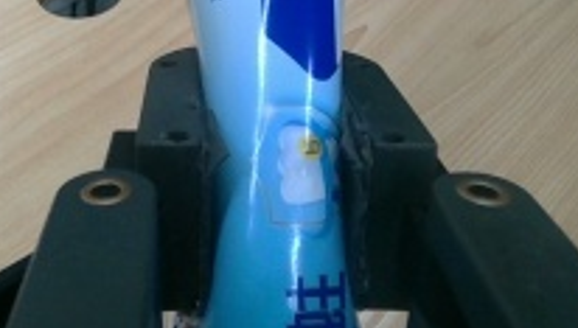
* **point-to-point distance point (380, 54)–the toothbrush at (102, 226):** Toothbrush not found
